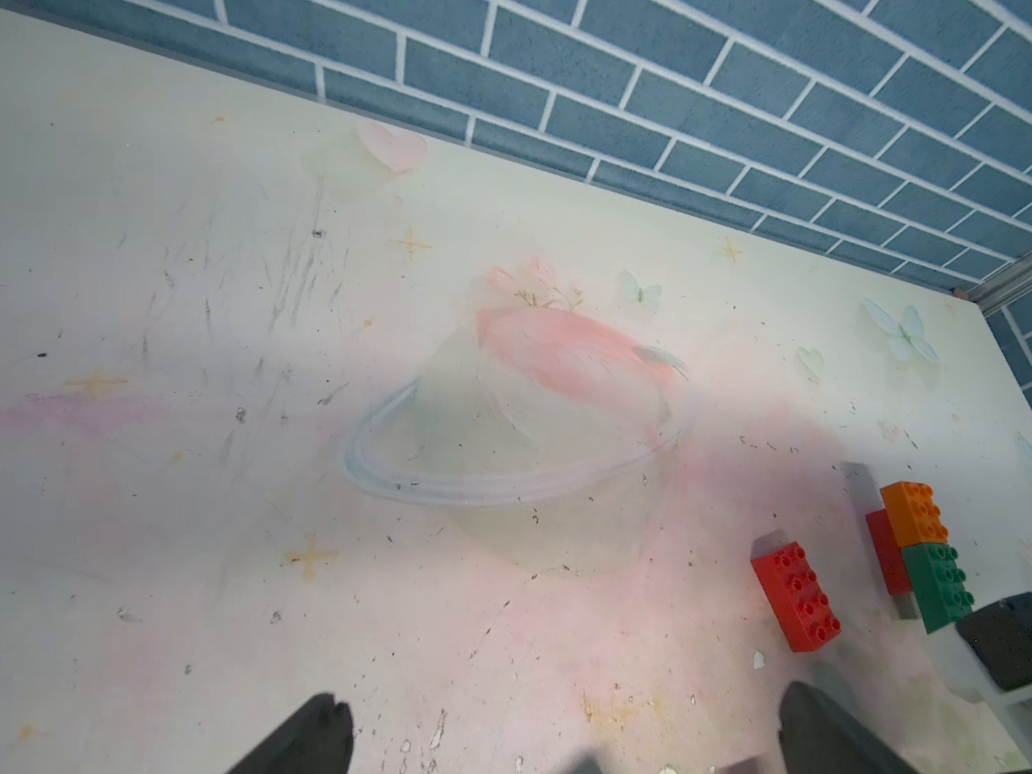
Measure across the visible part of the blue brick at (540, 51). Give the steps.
True size ≈ 11.2 cm
Endpoints: (493, 32), (624, 87)
Size in the image = √((624 - 493)² + (87 - 32)²) = 142 px
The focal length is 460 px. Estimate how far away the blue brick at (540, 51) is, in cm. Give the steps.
Depth = focal length · true size / size in the image = 460 · 11.2 / 142 = 36.3 cm
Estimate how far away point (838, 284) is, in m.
0.526
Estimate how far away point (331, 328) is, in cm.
28.7
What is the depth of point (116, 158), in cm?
28.0
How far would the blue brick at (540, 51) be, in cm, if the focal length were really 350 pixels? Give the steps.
Depth = focal length · true size / size in the image = 350 · 11.2 / 142 = 27.6 cm
